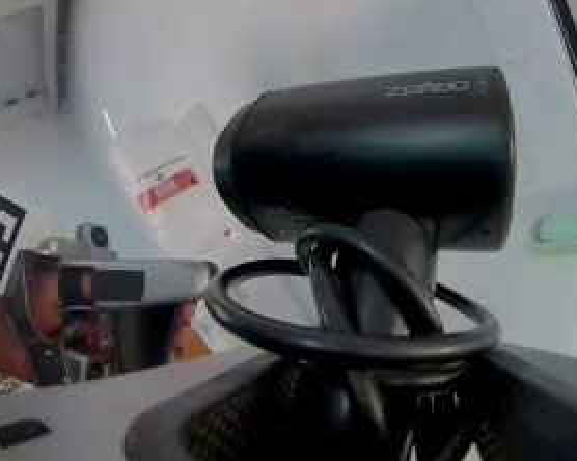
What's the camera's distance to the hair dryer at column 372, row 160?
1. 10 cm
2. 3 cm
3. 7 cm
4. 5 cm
1.
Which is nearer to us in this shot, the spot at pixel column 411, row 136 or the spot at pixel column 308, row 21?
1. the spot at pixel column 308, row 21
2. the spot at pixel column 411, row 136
2.
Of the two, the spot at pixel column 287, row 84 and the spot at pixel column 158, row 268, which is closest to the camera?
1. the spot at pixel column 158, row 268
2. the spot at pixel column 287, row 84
1.
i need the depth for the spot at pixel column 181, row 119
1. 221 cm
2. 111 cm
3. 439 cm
2.
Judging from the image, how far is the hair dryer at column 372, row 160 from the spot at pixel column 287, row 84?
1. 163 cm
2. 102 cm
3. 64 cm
3.
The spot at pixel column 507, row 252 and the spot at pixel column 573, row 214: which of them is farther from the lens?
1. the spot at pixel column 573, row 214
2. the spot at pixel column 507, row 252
2.
